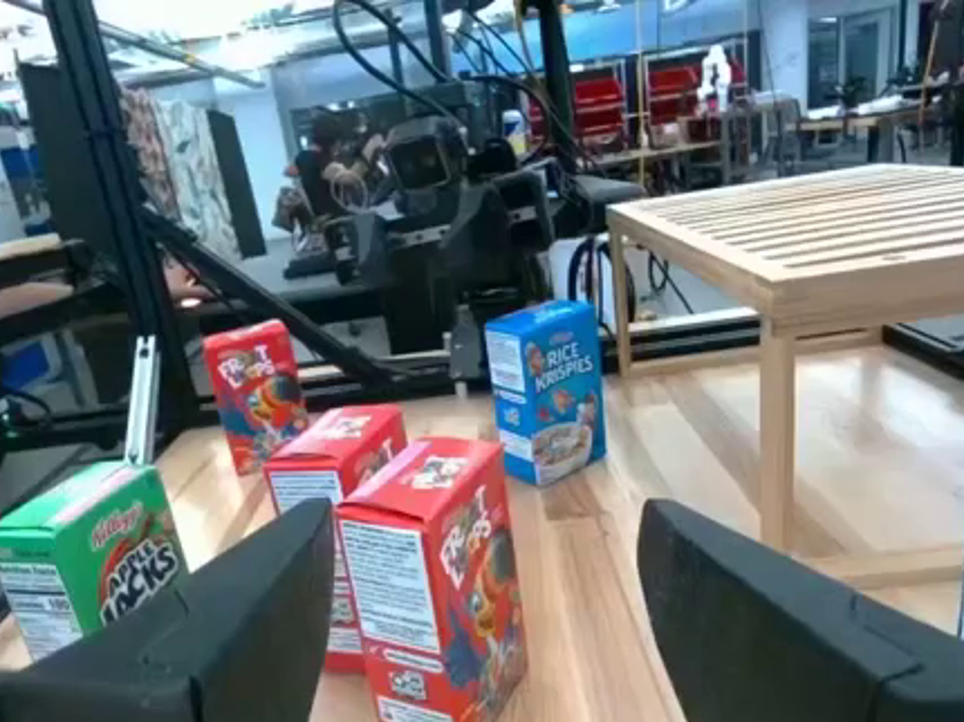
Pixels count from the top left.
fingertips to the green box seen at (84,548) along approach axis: 18.7 centimetres
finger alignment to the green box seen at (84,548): Left: 16.4 centimetres; down: 11.8 centimetres
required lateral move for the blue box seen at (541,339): Right
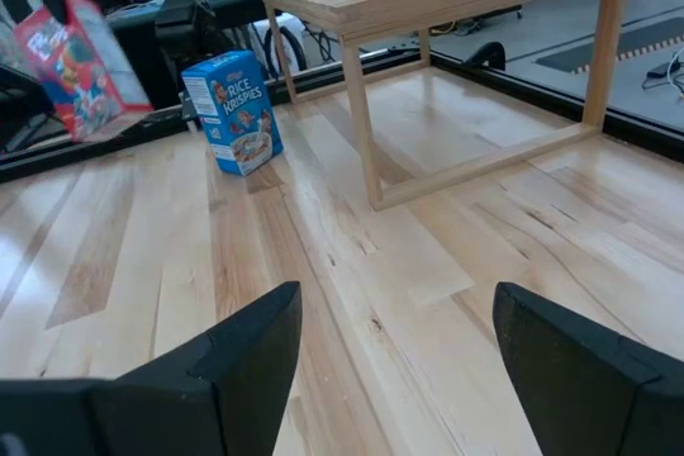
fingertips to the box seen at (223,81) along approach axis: 36.8 centimetres
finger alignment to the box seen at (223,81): Left: 15.7 centimetres; up: 5.3 centimetres
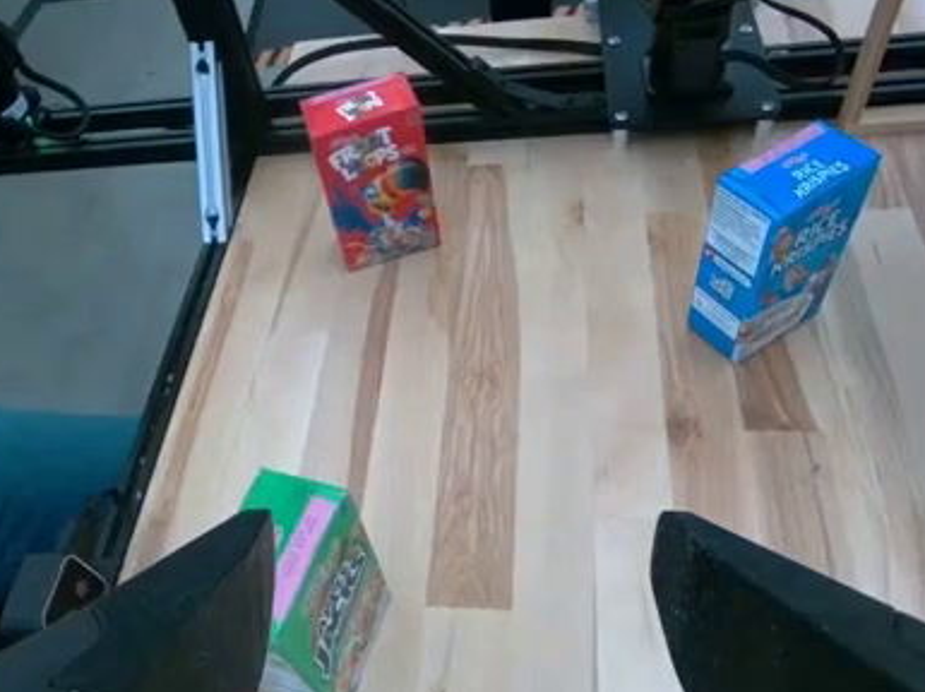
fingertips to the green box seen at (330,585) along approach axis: 19.8 centimetres
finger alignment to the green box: Left: 3.8 centimetres; down: 13.4 centimetres
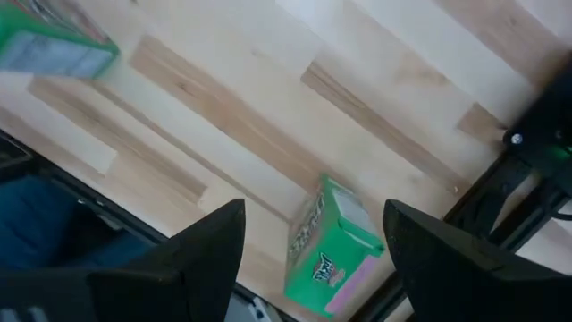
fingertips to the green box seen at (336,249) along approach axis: 6.7 centimetres
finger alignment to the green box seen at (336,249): Right: 2.2 centimetres; down: 6.8 centimetres
